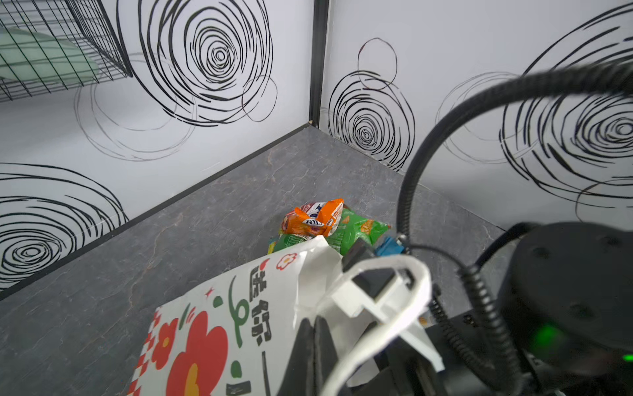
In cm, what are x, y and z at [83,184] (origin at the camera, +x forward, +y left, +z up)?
(42.1, 44.1, 3.0)

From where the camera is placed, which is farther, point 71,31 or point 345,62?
point 345,62

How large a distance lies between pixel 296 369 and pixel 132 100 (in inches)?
21.17

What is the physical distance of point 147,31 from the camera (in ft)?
1.266

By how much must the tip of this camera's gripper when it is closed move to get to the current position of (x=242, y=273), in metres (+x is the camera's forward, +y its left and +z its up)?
(0.132, 0.074, -0.019)

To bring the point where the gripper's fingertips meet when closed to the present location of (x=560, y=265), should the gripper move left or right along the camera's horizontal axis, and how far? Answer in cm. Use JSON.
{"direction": "right", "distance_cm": 12.3}

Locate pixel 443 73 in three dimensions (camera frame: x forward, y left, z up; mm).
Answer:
(506, -295, 273)

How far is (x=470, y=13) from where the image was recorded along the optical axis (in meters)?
0.430

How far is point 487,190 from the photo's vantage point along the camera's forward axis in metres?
0.563

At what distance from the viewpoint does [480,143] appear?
52.5cm

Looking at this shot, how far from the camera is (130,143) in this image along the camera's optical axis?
447 mm

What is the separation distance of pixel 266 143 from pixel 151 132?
0.318 meters

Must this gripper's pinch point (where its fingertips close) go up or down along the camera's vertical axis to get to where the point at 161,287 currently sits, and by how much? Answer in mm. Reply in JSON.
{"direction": "down", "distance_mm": 95}

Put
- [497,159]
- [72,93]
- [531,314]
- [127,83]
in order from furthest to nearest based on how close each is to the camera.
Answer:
1. [497,159]
2. [127,83]
3. [72,93]
4. [531,314]

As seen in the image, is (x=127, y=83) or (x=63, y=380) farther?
(x=127, y=83)

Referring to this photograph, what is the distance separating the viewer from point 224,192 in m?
0.553

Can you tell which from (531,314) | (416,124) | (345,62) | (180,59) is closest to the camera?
(531,314)

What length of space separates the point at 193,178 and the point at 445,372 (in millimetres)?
616

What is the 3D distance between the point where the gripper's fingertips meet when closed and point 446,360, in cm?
12.6

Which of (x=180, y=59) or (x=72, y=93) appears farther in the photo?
(x=180, y=59)

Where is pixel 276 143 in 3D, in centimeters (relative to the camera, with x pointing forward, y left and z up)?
(71.3, 12.3, 17.3)

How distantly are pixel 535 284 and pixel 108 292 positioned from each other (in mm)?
557

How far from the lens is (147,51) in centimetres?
39.9

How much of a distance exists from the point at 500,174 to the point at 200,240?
698mm

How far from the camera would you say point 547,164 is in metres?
0.463

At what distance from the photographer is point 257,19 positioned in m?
0.514

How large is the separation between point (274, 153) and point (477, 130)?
0.524 m
